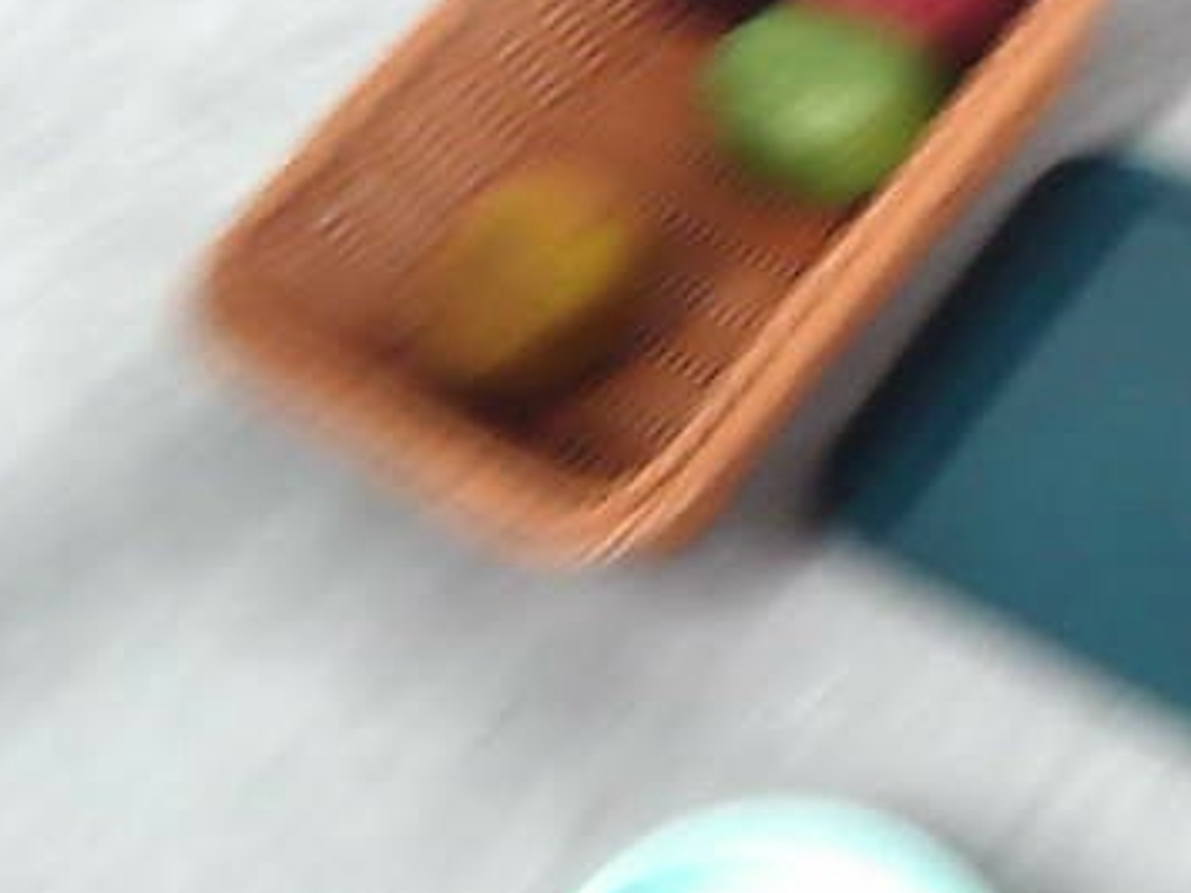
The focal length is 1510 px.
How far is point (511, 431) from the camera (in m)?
0.472
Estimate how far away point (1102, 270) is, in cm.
45.2
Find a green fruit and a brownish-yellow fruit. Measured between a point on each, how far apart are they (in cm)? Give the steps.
Green fruit: at (816, 92), depth: about 43.6 cm
Brownish-yellow fruit: at (525, 287), depth: about 44.0 cm
Difference in the image plane: about 10.1 cm
Depth difference = 44.0 - 43.6 = 0.4 cm
Distance = sqrt(difference in the image plane^2 + depth difference^2) = sqrt(10.1^2 + 0.4^2) = 10.1 cm
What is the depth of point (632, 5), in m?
0.524
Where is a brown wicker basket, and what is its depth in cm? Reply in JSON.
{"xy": [561, 52], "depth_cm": 51.5}
